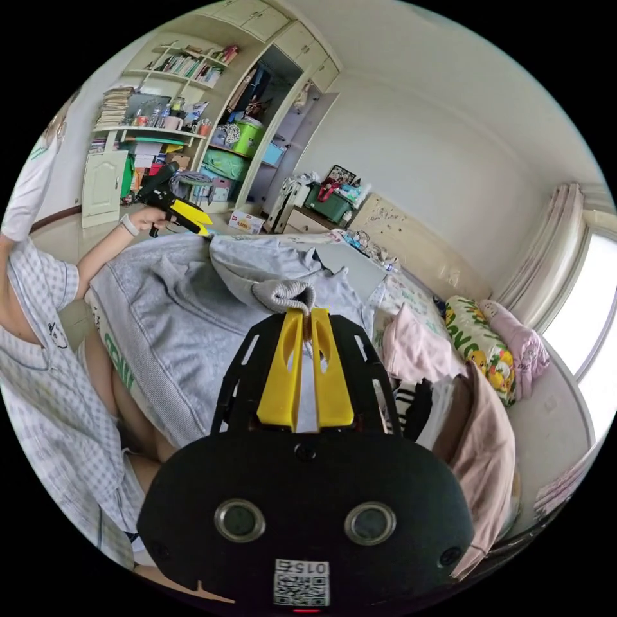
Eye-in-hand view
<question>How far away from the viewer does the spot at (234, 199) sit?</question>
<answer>231 cm</answer>
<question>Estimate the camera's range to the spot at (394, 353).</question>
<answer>52 cm</answer>
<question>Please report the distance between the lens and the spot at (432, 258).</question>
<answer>206 cm</answer>
